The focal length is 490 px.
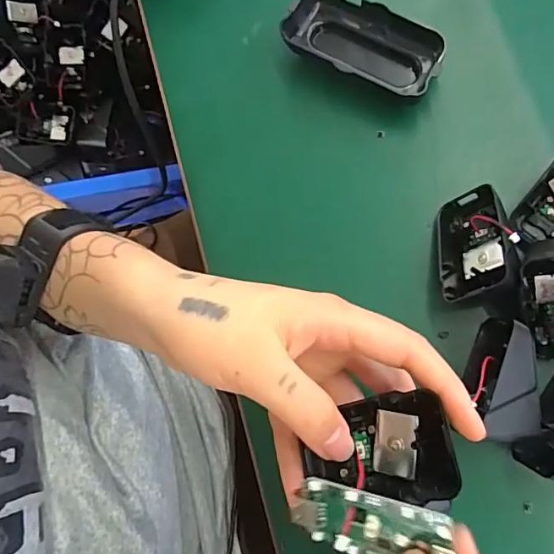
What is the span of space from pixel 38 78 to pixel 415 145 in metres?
0.466

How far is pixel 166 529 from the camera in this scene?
1.138 ft

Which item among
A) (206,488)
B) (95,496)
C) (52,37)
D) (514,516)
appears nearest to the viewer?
(514,516)

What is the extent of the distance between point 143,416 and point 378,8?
32.6 centimetres

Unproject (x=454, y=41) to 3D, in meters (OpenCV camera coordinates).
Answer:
(0.132, -0.174, 0.336)

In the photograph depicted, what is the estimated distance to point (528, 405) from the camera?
247mm

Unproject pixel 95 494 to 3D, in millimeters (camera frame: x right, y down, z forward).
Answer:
(-103, 127, 310)

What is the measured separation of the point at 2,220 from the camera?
0.303 m

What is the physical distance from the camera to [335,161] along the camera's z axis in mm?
334

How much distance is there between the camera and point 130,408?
13.84 inches

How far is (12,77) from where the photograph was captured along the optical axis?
590 mm

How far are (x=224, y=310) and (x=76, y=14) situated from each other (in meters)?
0.523

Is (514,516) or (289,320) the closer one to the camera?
(289,320)

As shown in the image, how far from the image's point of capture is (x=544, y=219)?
0.282 m

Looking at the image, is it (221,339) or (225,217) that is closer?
(221,339)

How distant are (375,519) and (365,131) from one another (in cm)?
24.2

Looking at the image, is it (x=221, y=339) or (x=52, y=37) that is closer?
(x=221, y=339)

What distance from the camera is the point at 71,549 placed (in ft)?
0.972

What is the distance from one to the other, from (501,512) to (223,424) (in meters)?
0.215

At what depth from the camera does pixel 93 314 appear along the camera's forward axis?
0.883 ft

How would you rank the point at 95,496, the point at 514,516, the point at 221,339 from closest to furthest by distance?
1. the point at 221,339
2. the point at 514,516
3. the point at 95,496

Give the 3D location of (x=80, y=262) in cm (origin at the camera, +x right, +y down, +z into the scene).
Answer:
(-9.7, -0.8, 26.4)

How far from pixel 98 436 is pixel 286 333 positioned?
19.0cm
